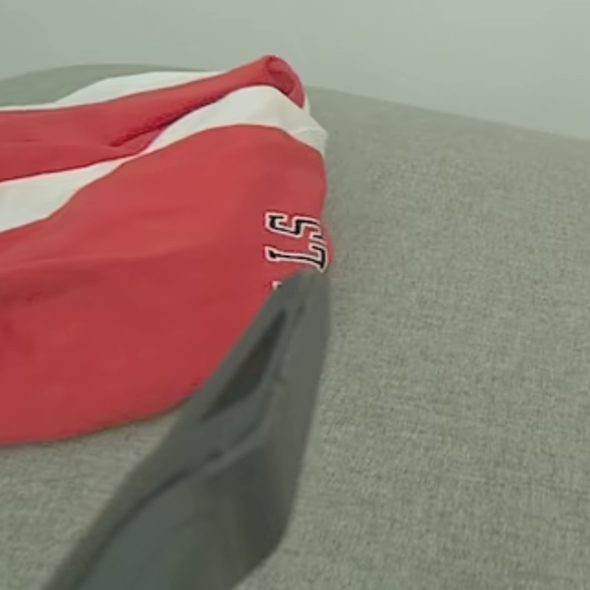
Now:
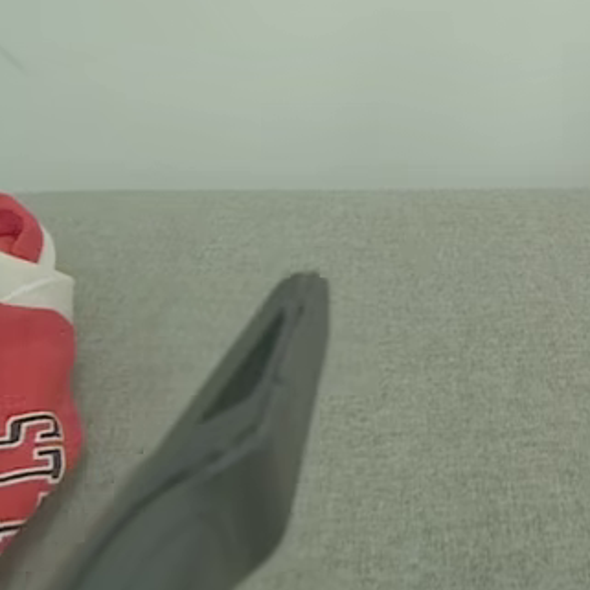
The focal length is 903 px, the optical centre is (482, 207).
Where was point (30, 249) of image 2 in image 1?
[299, 104]
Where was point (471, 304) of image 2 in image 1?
out of view
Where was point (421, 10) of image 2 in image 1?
out of view
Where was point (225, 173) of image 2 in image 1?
[400, 101]
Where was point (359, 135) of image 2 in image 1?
[526, 89]
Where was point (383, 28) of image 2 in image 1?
out of view
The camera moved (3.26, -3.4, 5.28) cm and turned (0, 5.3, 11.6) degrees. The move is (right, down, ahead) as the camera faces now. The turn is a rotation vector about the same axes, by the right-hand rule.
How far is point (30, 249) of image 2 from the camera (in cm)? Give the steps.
Same point in image 1: (299, 104)
Lens distortion: small
Without the rotation = (299, 104) rotated by (0, -5.3, -11.6) degrees = (193, 150)
Disparity in x = 193 - 30 = 163 px
Pixels from centre = 193 - 482 = -289 px
Depth = (focal length * move right - pixels from centre * move ahead) / disparity = (903 * 3.26 - (-289) * 5.28) / 163 = (2943.78 - (-1525.92)) / 163 = 4469.7 / 163 = 27.4 cm
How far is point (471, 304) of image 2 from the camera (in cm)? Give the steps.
Same point in image 1: out of view, so can't triangulate
Estimated depth ≈ 30.7 cm
